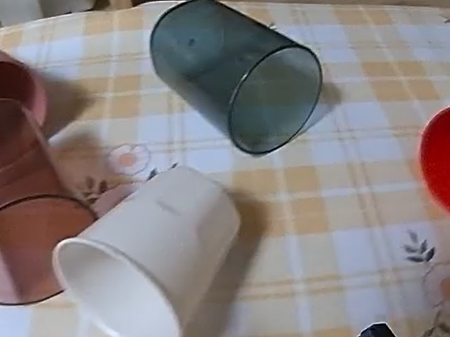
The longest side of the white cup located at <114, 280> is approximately 8.4 cm.
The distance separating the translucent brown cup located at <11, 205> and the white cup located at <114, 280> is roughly 5.6 cm.
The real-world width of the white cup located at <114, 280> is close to 5.4 cm.
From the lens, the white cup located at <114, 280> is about 22.7 cm away.
